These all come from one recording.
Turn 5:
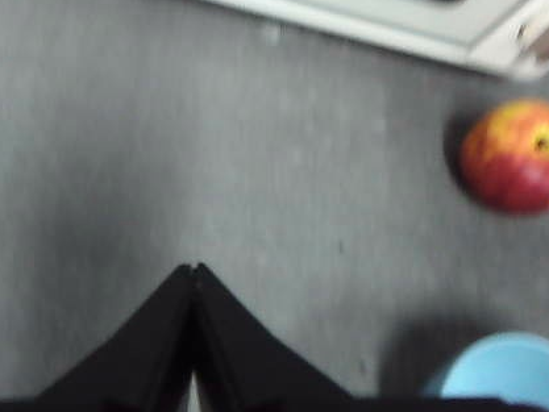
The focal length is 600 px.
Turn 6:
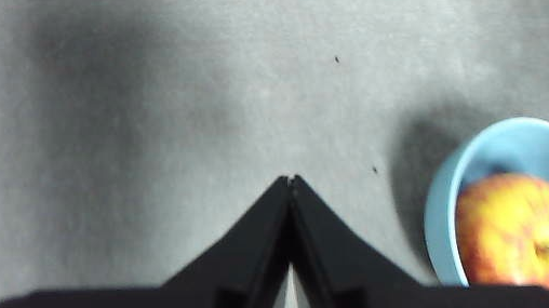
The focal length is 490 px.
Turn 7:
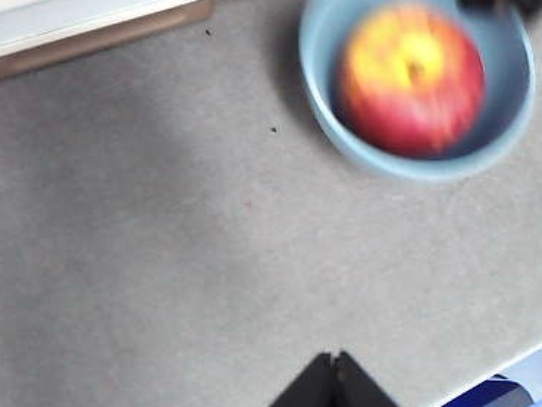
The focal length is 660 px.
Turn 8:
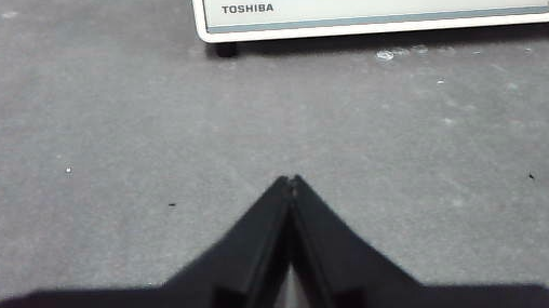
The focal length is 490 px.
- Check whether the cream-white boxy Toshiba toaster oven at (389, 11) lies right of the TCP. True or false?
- True
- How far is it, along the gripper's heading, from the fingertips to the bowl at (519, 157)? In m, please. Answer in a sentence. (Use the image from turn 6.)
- In the gripper's forward direction, the gap from the tips to the bowl at (519, 157) measures 0.162 m.
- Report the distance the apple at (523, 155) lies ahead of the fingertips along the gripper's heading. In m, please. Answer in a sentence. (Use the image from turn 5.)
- Along the tool axis, the apple at (523, 155) sits beyond the tool tip by 0.257 m.
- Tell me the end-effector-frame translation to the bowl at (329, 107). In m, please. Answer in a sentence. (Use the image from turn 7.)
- Seen from the gripper's frame, the fingertips reach the bowl at (329, 107) by moving 0.003 m left, 0.008 m up and 0.277 m forward.
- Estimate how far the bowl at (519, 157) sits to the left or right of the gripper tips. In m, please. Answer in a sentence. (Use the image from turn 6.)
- For the fingers to line up with the bowl at (519, 157), the hand should shift 0.139 m right.
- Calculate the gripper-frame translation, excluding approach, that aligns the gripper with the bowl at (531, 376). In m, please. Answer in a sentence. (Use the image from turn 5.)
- Centering the claw on the bowl at (531, 376) means moving it 0.183 m right and 0.151 m down.
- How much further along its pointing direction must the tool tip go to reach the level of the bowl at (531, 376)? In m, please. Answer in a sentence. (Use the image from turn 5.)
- The bowl at (531, 376) lies ahead of the gripper tips, along the gripper axis, by 0.159 m.
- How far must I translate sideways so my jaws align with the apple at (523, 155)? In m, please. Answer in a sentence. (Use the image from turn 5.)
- With respect to the gripper tips, the lateral displacement of the apple at (523, 155) is 0.211 m right.
